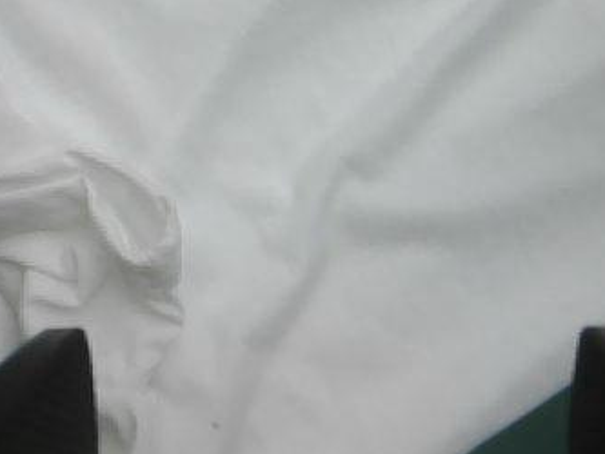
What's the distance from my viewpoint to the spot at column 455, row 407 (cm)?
34.3 centimetres
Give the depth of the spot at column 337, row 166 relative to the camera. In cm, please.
34.3 centimetres
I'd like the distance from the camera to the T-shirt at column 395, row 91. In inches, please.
13.9 inches
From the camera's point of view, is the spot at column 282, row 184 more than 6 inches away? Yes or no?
Yes
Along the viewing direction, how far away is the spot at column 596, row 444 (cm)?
11.1 centimetres
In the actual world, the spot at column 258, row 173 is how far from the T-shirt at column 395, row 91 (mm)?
65 millimetres
